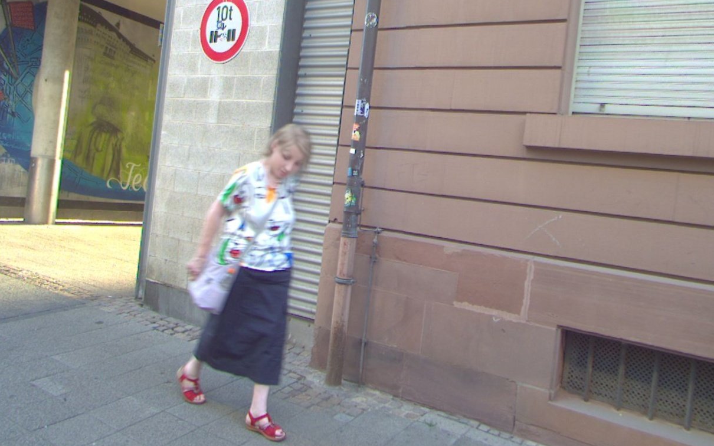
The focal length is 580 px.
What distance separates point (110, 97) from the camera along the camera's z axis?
38.4ft

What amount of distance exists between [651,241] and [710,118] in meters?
0.77

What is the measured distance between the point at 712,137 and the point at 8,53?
10759 mm

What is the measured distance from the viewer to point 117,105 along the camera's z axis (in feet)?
38.9

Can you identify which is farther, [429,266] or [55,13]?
[55,13]

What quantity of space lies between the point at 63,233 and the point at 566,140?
8.68 metres

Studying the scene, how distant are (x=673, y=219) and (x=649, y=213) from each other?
12 centimetres

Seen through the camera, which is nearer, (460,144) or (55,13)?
(460,144)

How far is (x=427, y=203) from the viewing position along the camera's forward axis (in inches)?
152

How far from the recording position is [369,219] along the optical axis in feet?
13.4

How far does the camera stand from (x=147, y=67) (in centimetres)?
1235

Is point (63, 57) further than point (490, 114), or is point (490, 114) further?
point (63, 57)

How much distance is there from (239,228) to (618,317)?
212cm

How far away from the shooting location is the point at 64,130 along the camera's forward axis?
406 inches

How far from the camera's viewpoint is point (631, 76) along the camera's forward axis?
3441 mm

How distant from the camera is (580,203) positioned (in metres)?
3.34

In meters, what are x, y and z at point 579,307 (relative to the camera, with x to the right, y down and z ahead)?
(1.25, 0.45, 3.29)

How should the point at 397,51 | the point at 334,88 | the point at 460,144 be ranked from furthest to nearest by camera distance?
the point at 334,88 → the point at 397,51 → the point at 460,144

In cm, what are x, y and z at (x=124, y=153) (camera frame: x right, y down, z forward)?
(-486, -141, 1217)

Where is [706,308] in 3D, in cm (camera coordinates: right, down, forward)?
(177, 42, 296)

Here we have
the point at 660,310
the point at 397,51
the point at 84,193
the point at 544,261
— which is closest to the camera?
the point at 660,310

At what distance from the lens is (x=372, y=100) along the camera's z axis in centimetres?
400

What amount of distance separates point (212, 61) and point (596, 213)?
3.28 metres
